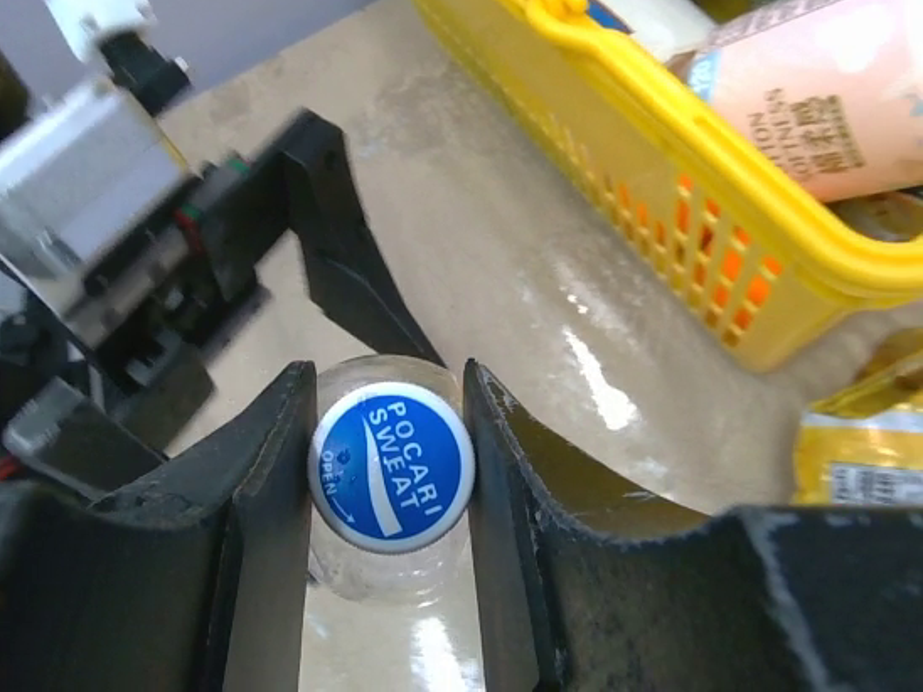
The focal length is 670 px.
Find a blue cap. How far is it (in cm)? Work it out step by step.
Pixel: (393, 452)
Endpoints: (391, 383), (391, 553)
Size in the image = 553 - 383 = 170 px
Actual size ≈ 2.8 cm
Depth = focal length · actual size / size in the image = 670 · 2.8 / 170 = 11.0 cm
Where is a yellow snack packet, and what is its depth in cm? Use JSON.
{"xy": [861, 435], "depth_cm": 32.4}
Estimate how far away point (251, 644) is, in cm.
7.8
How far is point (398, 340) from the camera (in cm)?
26.7
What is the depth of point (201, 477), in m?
0.083
